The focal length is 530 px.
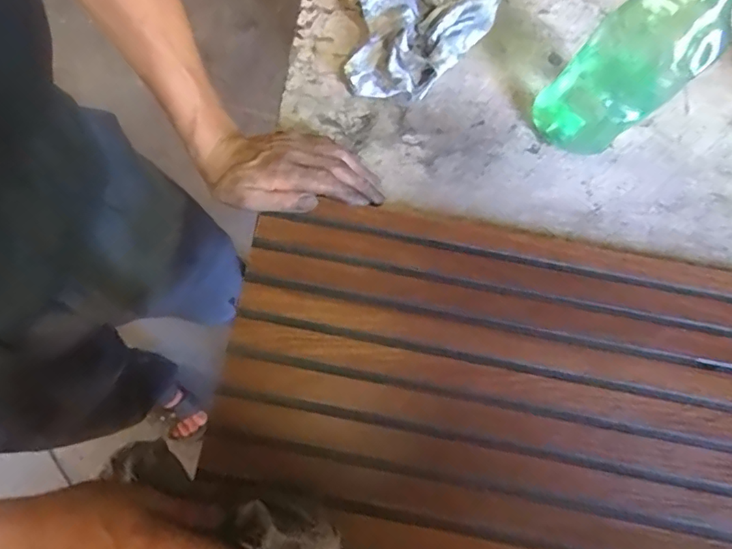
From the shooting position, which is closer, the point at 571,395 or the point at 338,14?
the point at 571,395

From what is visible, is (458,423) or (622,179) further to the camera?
(622,179)

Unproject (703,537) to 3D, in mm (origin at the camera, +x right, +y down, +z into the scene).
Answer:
(247, 194, 436)

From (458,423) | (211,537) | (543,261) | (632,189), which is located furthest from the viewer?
(632,189)

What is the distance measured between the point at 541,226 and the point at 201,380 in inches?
35.53

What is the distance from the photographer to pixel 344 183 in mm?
476

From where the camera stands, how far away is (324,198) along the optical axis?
489 millimetres

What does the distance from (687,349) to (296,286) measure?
333mm

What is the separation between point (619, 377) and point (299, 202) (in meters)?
0.304

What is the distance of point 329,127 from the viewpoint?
1.753 ft

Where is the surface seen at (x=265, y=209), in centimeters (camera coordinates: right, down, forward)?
(-9.0, -5.8, 46.8)

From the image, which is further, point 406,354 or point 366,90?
point 366,90

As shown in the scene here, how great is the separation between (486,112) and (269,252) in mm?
279

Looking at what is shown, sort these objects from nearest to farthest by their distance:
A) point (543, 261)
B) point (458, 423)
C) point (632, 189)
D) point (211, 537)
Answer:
point (211, 537)
point (458, 423)
point (543, 261)
point (632, 189)

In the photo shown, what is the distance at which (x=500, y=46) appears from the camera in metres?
0.611

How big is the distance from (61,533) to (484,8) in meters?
0.585

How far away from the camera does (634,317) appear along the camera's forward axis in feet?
1.604

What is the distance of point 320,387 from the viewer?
0.431 metres

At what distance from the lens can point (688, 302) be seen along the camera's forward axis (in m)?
0.499

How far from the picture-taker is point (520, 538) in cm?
41.6

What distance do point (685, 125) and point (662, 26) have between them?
7.14 inches

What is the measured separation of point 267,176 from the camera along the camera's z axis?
0.454 m

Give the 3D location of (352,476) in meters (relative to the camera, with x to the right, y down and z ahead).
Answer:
(-0.012, 0.151, 0.411)
